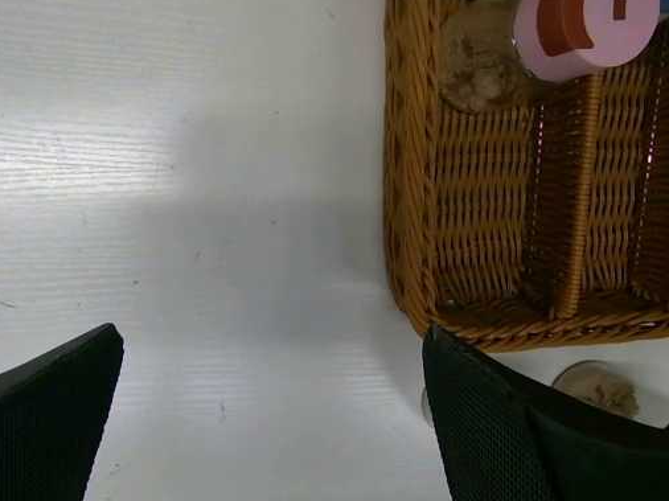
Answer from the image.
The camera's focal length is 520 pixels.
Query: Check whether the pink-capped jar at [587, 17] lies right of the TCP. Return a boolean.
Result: True
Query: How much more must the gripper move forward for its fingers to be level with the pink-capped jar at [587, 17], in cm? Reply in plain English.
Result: Moving straight along its axis, the tool tip reaches the level of the pink-capped jar at [587, 17] after 13.4 centimetres.
